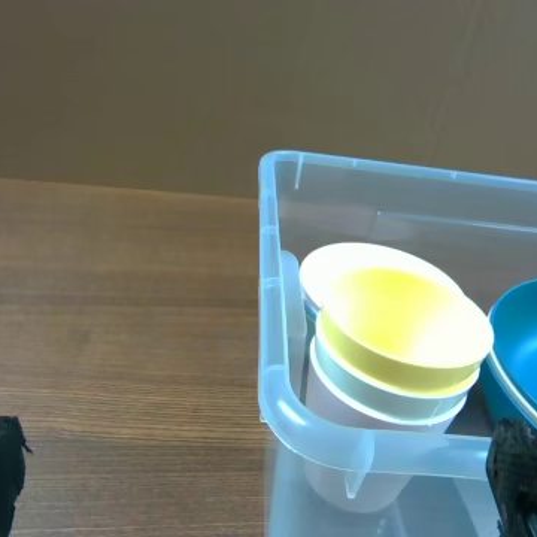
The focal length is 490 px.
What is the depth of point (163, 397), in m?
0.326
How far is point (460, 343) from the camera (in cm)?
20.9
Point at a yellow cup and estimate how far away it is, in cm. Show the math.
Location: (409, 330)
Edges: (327, 301), (480, 360)
Apparent span = √((480 - 327)² + (360 - 301)²) = 164 px
True span ≈ 6.8 cm
Depth = focal length × true span / apparent span = 490 × 6.8 / 164 = 20.3 cm
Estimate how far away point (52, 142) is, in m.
0.577
